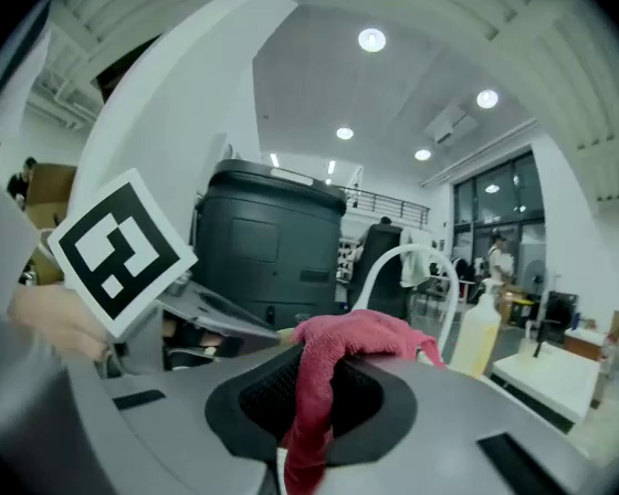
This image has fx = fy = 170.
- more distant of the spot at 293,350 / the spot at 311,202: spot at 311,202
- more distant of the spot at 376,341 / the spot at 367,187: spot at 367,187
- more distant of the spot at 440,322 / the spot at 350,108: spot at 350,108
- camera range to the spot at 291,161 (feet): 18.7
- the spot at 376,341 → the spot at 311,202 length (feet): 1.8
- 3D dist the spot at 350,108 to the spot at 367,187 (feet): 8.6
